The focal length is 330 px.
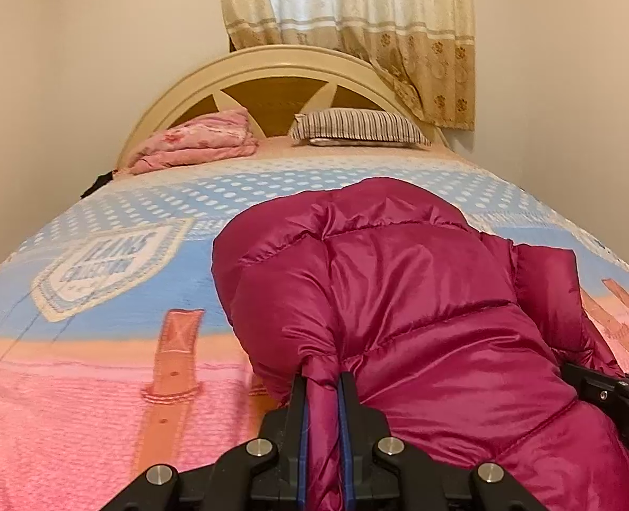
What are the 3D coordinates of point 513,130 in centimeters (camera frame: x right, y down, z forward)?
(129.4, -87.1, 176.1)

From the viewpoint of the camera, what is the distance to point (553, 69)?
129.5 cm

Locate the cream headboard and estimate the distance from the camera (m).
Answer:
[274,65], 1.539 m

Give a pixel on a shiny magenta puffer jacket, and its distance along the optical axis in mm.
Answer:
(412, 314), 133 mm

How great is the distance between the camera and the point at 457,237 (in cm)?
17.4

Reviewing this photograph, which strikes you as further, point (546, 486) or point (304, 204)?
point (304, 204)

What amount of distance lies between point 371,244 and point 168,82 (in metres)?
1.921

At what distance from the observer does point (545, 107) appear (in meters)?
1.470

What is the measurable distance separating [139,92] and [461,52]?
1.867 meters

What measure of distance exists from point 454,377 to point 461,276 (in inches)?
2.13

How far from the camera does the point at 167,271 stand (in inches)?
18.23

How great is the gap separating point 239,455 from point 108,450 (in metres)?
0.241

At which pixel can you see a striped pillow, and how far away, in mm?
[359, 126], 1423 mm

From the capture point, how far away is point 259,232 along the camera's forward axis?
0.563ft

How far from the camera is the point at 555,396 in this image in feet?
0.331

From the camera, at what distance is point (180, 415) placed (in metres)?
0.245

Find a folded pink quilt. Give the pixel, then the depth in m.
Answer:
(200, 139), 1.281 m

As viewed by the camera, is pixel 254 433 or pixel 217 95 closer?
pixel 254 433

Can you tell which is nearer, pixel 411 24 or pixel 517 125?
pixel 411 24

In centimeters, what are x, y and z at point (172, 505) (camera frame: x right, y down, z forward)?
(-3.0, 5.1, 4.8)

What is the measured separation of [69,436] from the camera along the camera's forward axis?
0.205 m
